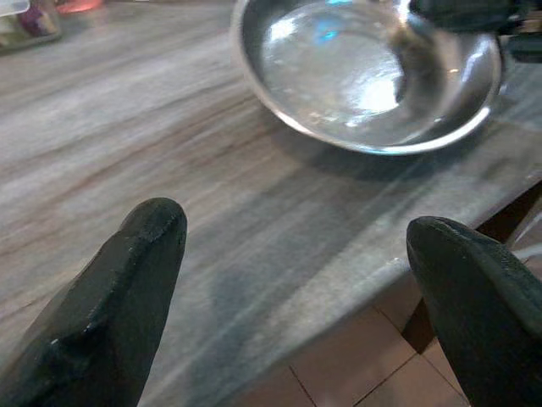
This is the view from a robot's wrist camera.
From where the picture was taken, pixel (387, 194) is about 172 millimetres away.
From where the picture was taken, pixel (94, 226) is about 157 millimetres away.
From where the picture was taken, pixel (110, 288) is about 60 millimetres away.
From where the picture was taken, pixel (143, 200) is about 166 millimetres away.
